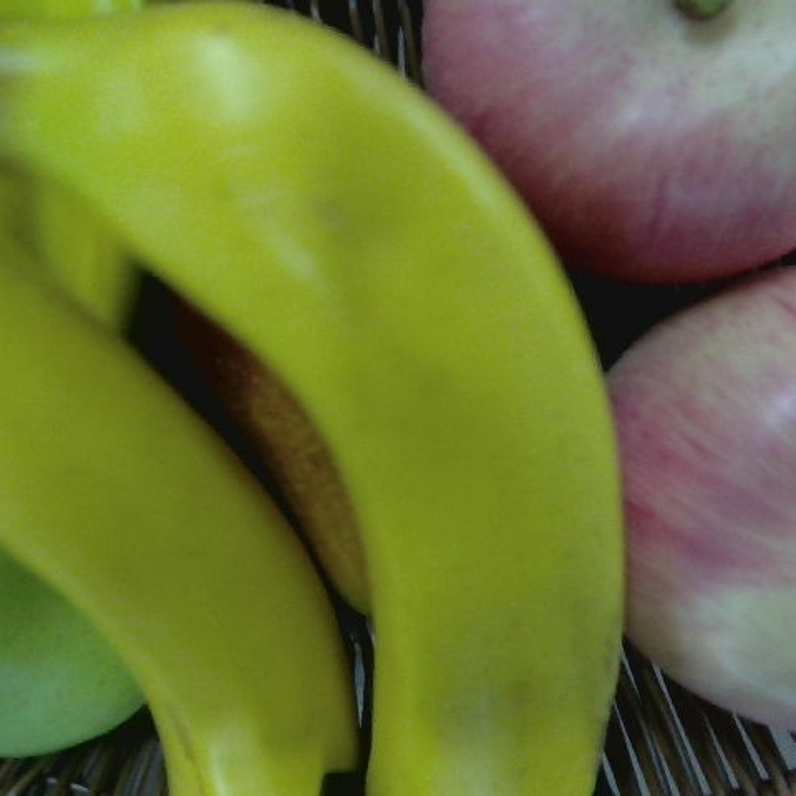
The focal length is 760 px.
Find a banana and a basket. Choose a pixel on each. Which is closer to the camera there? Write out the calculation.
Banana: pixel (14, 407), depth ≈ 10.3 cm
Basket: pixel (672, 745), depth ≈ 17.6 cm
Compare the depths: 10.3 < 17.6
Closer to the camera: banana
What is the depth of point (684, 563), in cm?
11.9
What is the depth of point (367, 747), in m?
0.135
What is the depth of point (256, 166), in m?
0.086
